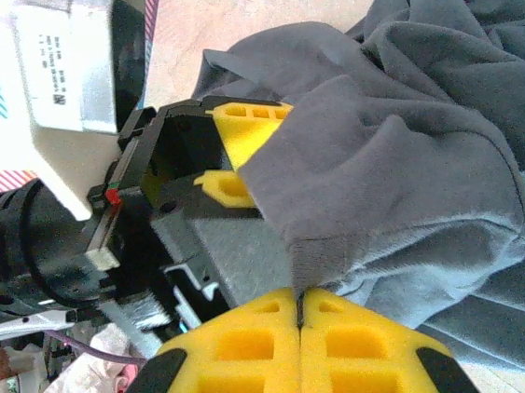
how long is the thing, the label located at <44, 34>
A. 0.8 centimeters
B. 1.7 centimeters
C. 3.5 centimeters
C. 3.5 centimeters
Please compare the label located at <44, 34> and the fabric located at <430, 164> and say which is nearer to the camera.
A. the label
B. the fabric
A. the label
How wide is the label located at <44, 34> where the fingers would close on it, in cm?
1.5 centimeters
